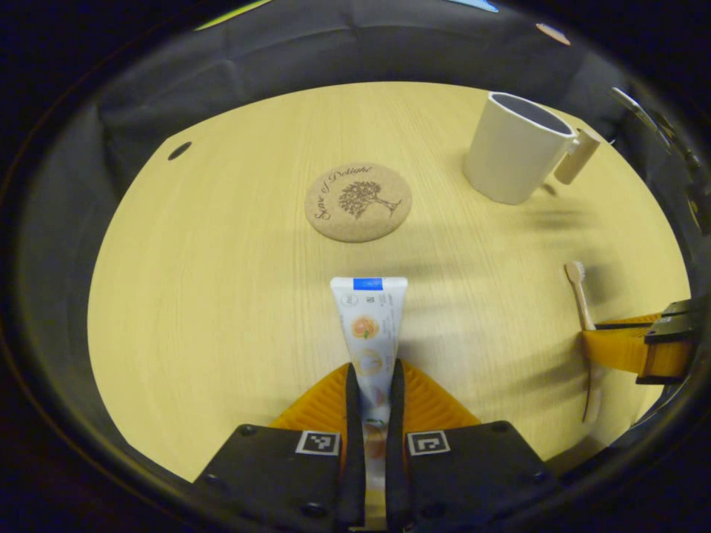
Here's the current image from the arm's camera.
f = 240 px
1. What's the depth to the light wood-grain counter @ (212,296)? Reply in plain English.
From the lens, the light wood-grain counter @ (212,296) is about 18.2cm away.
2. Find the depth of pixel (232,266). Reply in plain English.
From where the picture was taken, pixel (232,266) is about 19.2cm away.
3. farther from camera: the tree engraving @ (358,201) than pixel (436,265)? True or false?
True
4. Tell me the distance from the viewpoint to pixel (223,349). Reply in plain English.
Measured from the camera, pixel (223,349) is 16.3cm away.
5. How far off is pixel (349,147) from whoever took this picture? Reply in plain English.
Relative to the camera, pixel (349,147) sits at a depth of 24.0cm.
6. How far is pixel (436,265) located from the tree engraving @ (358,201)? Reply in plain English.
The straight-line distance between pixel (436,265) and the tree engraving @ (358,201) is 9.3cm.
